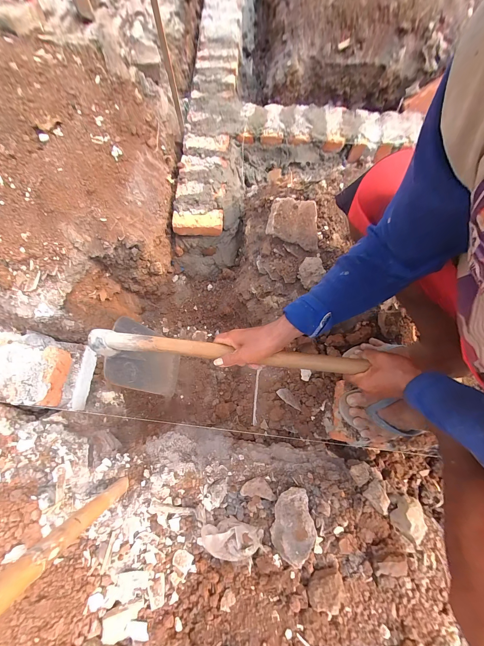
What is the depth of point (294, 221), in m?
0.615
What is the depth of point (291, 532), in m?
0.512
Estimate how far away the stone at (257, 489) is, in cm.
56.8
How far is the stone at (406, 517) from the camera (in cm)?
54.9
